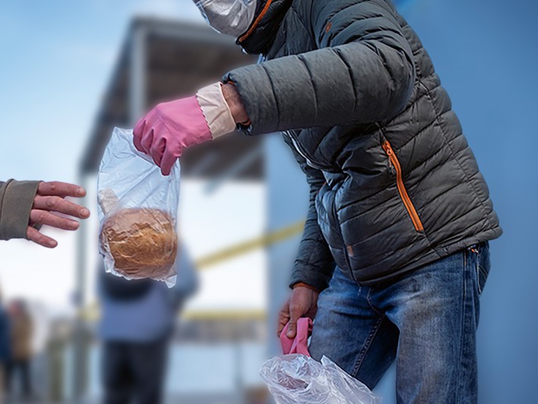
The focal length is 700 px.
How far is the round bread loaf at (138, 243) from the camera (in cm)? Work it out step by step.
Edge pixels: (100, 243), (177, 243)
Physical size ≈ 11.0 cm
Apparent size = 177 - 100 = 77 px
Distance = focal length · physical size / apparent size = 700 · 11.0 / 77 = 100.0 cm
